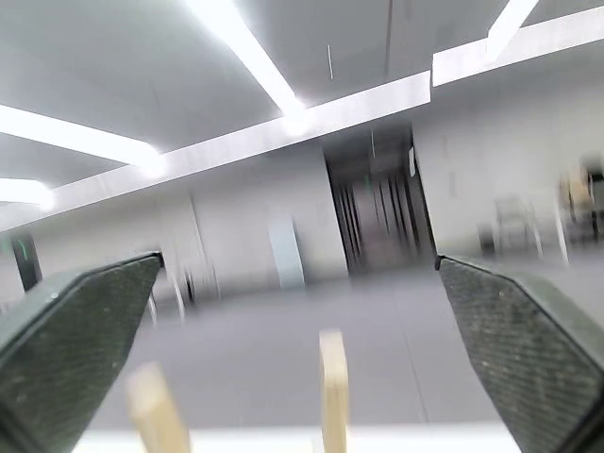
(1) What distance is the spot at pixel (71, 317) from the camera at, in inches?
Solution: 2.6
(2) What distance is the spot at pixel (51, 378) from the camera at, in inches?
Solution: 2.5
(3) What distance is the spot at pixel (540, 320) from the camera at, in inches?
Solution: 2.4
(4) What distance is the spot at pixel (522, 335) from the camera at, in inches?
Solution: 2.6
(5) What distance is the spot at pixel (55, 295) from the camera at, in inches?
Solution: 2.5
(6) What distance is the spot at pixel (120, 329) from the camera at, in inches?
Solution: 3.1
